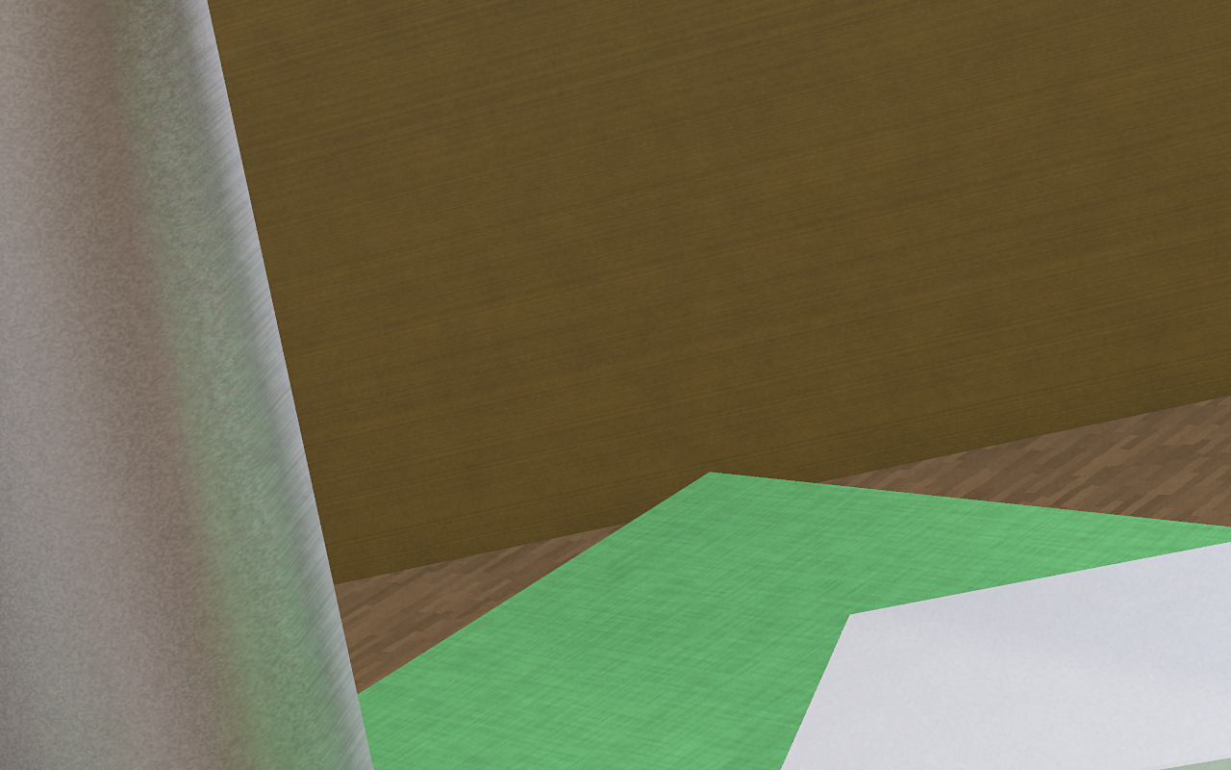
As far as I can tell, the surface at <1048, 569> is 1.24 m from the camera.
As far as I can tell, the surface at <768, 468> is 3.92 m from the camera.
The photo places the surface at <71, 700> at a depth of 0.48 m.
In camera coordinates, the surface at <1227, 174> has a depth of 3.64 m.
